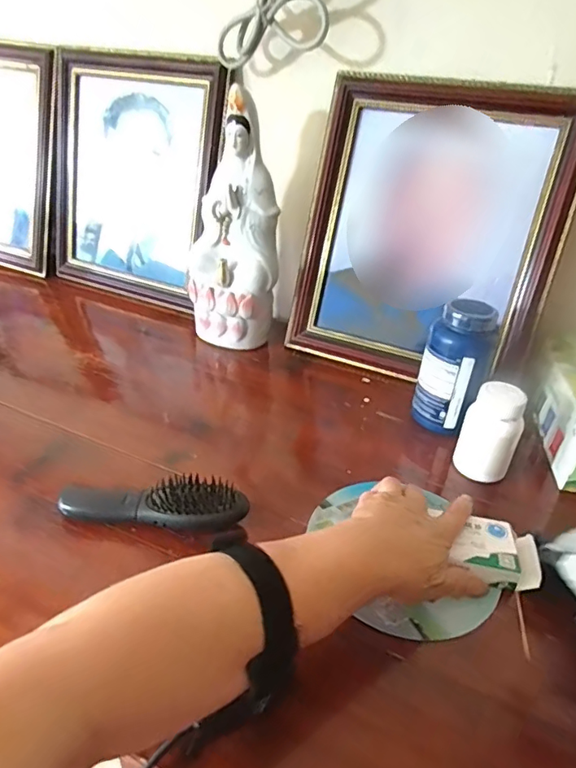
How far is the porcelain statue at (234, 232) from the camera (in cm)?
68.6
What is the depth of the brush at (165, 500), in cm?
44.2
